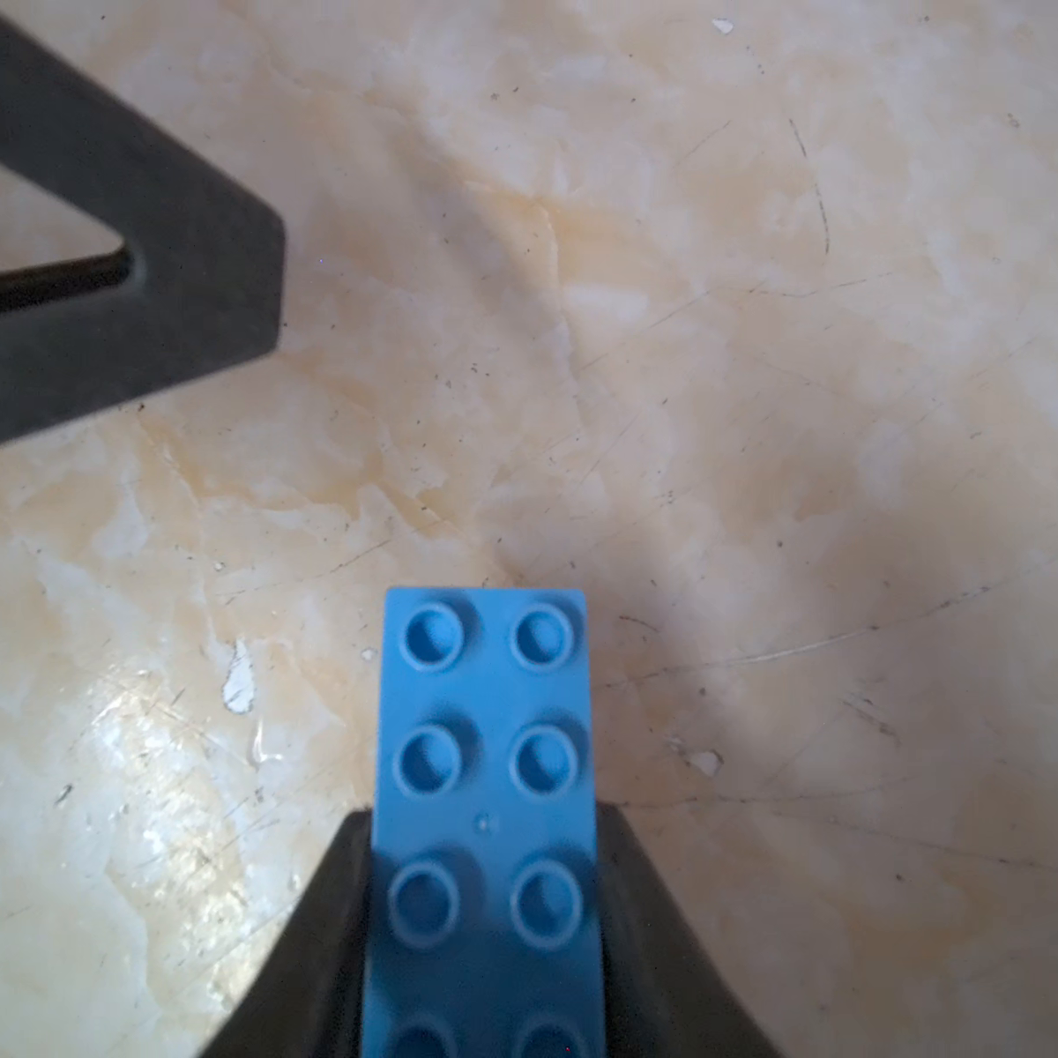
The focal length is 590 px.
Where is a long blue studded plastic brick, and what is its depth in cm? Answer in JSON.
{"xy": [485, 923], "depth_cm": 7.7}
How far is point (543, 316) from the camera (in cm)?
17.5
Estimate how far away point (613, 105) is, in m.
0.19
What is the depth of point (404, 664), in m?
0.09
